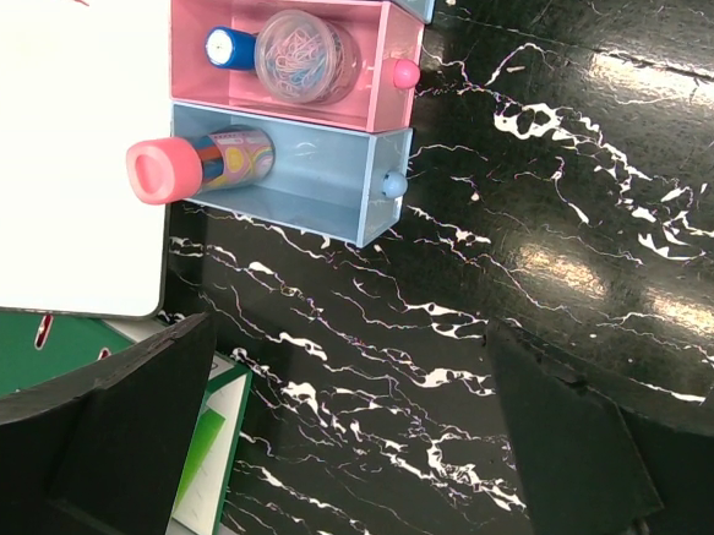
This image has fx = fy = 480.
please estimate depth for the spot at pixel <273, 74>
Give it in centimetres. Format: JSON

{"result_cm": 33.1}

Depth estimate for the spot at pixel <539, 268>, please. Give it in centimetres. Format: JSON

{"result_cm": 35.0}

Is the spot at pixel <407, 108> less than 60 cm away from where the picture was taken? Format: JSON

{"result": true}

Depth to the spot at pixel <135, 69>, please. Give it in centimetres. Format: JSON

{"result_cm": 38.9}

